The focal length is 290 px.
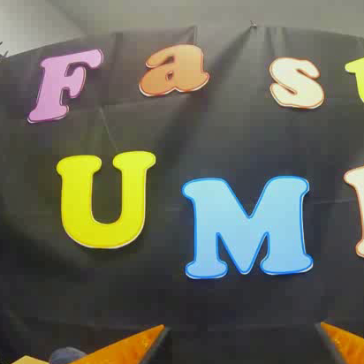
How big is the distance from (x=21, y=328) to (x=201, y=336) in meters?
0.668

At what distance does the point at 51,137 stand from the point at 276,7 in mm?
1199

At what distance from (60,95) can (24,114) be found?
0.174 m

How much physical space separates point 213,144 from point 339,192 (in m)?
0.412

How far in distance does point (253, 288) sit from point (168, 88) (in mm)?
791

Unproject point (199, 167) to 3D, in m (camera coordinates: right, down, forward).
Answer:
(0.050, -0.050, 0.856)

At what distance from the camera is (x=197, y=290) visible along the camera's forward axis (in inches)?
29.30

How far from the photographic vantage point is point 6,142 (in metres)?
1.017

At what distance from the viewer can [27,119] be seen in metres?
1.039

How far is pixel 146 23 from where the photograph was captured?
1217mm

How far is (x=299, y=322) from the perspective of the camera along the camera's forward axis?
2.162 feet

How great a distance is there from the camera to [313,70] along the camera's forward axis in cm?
92.0

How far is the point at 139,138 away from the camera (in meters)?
0.927

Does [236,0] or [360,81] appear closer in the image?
[360,81]

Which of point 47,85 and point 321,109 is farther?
point 47,85

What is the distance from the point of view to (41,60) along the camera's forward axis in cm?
113.5

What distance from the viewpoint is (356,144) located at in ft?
2.601

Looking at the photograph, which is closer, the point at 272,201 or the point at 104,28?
the point at 272,201

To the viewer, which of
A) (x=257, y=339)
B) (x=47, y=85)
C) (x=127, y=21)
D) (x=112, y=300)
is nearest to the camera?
(x=257, y=339)

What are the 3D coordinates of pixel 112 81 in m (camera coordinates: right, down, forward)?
(-0.278, -0.440, 1.027)

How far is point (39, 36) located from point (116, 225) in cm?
147.4

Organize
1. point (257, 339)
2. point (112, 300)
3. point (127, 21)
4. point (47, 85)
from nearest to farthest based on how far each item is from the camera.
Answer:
1. point (257, 339)
2. point (112, 300)
3. point (47, 85)
4. point (127, 21)

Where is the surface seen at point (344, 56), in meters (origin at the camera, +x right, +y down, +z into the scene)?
(0.595, -0.597, 0.919)
